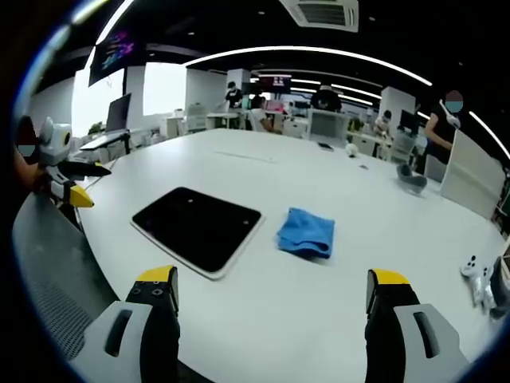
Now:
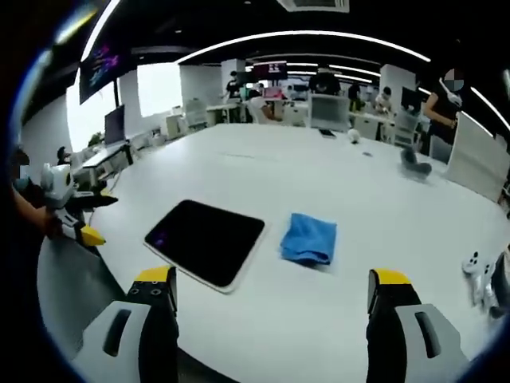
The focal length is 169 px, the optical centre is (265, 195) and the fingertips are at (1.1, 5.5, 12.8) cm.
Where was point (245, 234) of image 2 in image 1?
[240, 222]
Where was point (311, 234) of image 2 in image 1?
[309, 226]
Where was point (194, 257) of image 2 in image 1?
[184, 241]
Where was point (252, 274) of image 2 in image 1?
[245, 261]
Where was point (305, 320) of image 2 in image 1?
[303, 314]
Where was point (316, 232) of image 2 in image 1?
[314, 224]
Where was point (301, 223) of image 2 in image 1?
[299, 217]
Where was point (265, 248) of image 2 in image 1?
[261, 237]
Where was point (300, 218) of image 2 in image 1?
[298, 212]
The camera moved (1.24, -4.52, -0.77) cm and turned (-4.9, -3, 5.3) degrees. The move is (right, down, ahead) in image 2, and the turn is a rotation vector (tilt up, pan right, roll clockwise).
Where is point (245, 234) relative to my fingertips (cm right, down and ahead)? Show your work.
Same point in image 1: (240, 222)
Lens distortion: small
With the camera's turn undone = (240, 222) rotated by (4.9, 3, -5.3) degrees = (251, 209)
Shift in y = 209 - 234 = -25 px
Pixels from centre = 209 - 195 = 14 px
Depth = (focal length * move down - pixels from centre * move ahead) / shift = (169 * (-4.52) - 14 * (-0.77)) / (-25) = (-763.88 - (-10.78)) / (-25) = -753.1 / (-25) = 30.1 cm
Right of the camera: about -3.7 cm
Down from the camera: about 7.1 cm
From the fingertips = (right, down, depth) - fingertips = (-3.7, 7.1, 30.1) - (1.1, 5.5, 12.8) = (-4.8, 1.6, 17.3) cm
Is that point where the fingertips would close? no
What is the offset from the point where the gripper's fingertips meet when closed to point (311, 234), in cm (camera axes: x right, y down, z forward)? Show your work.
Same point in image 1: (309, 226)
Lens distortion: small
With the camera's turn undone = (309, 226) rotated by (4.9, 3, -5.3) degrees = (320, 207)
Shift in y = 207 - 234 = -27 px
Pixels from centre = 207 - 195 = 12 px
Depth = (focal length * move down - pixels from centre * move ahead) / shift = (169 * (-4.52) - 12 * (-0.77)) / (-27) = (-763.88 - (-9.24)) / (-27) = -754.64 / (-27) = 27.9 cm
Right of the camera: about 8.0 cm
Down from the camera: about 6.8 cm
From the fingertips = (right, down, depth) - fingertips = (8.0, 6.8, 27.9) - (1.1, 5.5, 12.8) = (6.9, 1.3, 15.1) cm
Is that point where the fingertips would close? no
